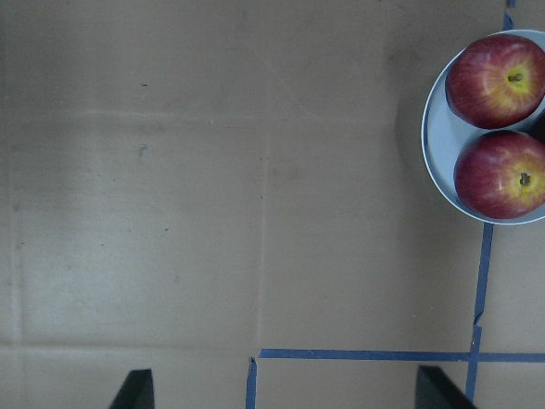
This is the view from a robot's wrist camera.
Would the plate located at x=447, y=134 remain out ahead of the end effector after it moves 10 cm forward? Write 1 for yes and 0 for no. 1
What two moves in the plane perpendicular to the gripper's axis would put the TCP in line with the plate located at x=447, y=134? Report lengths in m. Move the gripper 0.180 m to the right and 0.120 m up.
